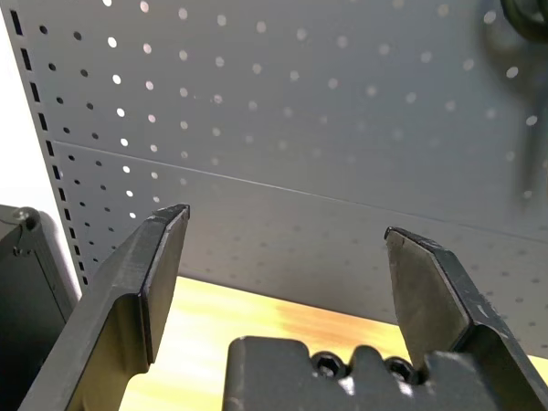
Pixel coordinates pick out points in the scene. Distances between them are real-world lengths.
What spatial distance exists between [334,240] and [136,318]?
0.220 m

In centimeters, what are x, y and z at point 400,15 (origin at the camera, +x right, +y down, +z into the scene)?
(6.7, -10.1, 19.3)

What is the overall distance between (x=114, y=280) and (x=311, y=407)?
54mm

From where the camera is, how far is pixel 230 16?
0.206m

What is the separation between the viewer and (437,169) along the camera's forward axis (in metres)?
0.240

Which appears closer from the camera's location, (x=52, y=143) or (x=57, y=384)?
(x=57, y=384)

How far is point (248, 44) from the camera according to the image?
0.699 feet

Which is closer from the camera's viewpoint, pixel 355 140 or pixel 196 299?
pixel 355 140

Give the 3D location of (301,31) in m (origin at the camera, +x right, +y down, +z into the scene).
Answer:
(0.015, -0.098, 0.205)

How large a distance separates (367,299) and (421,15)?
225 millimetres

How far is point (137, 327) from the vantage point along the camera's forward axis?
8.5 cm

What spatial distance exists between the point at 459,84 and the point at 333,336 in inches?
8.50

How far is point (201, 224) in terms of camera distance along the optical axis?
11.82 inches

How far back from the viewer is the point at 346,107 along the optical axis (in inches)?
8.89

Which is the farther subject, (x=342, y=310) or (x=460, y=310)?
(x=342, y=310)

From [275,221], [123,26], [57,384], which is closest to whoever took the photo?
[57,384]

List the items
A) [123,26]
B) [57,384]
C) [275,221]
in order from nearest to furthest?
[57,384] → [123,26] → [275,221]

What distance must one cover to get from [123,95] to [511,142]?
25.2 centimetres

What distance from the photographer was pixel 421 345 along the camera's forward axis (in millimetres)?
93

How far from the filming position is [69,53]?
9.19 inches

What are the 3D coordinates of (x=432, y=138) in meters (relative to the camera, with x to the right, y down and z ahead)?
(0.099, -0.042, 0.229)

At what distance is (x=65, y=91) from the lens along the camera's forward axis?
0.250 m

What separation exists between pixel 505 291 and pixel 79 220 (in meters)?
0.370
